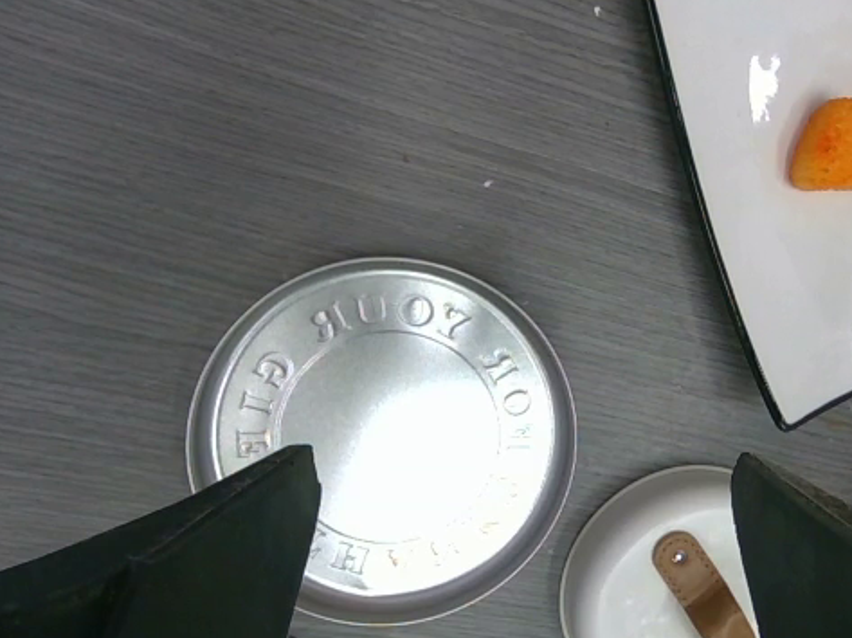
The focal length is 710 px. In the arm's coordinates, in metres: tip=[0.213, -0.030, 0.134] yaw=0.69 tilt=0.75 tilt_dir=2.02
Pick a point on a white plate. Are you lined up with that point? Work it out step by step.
White plate: at (631, 637)
Going straight down, the gripper lands at: (454, 379)
Gap right in the image ≈ 0.066 m
Gap up in the image ≈ -0.100 m
Image right, in the arm's axes = (cos(yaw), sin(yaw)) = (cos(0.69), sin(0.69)) = (0.771, 0.637)
Image up, in the arm's axes = (-sin(yaw), cos(yaw)) = (-0.637, 0.771)
Move = gap right * image right + gap up * image up = 0.066 * (0.771, 0.637) + (-0.100) * (-0.637, 0.771) = (0.115, -0.035) m
New position = tip + move = (0.213, -0.030) + (0.115, -0.035) = (0.328, -0.065) m
Distance to move = sqrt(0.115^2 + (-0.035)^2) = 0.120 m
Lined up (within 0.02 m)? 0.120 >= 0.02, so no
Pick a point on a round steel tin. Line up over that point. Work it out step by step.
Round steel tin: at (422, 388)
Going straight down, the gripper lands at: (454, 379)
Gap right in the image ≈ -0.012 m
Gap up in the image ≈ -0.003 m
Image right, in the arm's axes = (cos(yaw), sin(yaw)) = (cos(0.69), sin(0.69)) = (0.771, 0.637)
Image up, in the arm's axes = (-sin(yaw), cos(yaw)) = (-0.637, 0.771)
Move = gap right * image right + gap up * image up = -0.012 * (0.771, 0.637) + (-0.003) * (-0.637, 0.771) = (-0.007, -0.010) m
New position = tip + move = (0.213, -0.030) + (-0.007, -0.010) = (0.206, -0.040) m
Distance to move = sqrt((-0.007)^2 + (-0.010)^2) = 0.012 m
Lined up before moving (within 0.02 m)? 0.012 < 0.02, so yes
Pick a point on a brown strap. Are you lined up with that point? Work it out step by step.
Brown strap: at (690, 577)
Going straight down, the gripper lands at: (454, 379)
Gap right in the image ≈ 0.088 m
Gap up in the image ≈ -0.075 m
Image right, in the arm's axes = (cos(yaw), sin(yaw)) = (cos(0.69), sin(0.69)) = (0.771, 0.637)
Image up, in the arm's axes = (-sin(yaw), cos(yaw)) = (-0.637, 0.771)
Move = gap right * image right + gap up * image up = 0.088 * (0.771, 0.637) + (-0.075) * (-0.637, 0.771) = (0.116, -0.002) m
New position = tip + move = (0.213, -0.030) + (0.116, -0.002) = (0.329, -0.032) m
Distance to move = sqrt(0.116^2 + (-0.002)^2) = 0.116 m
Lined up (within 0.02 m)? 0.116 >= 0.02, so no
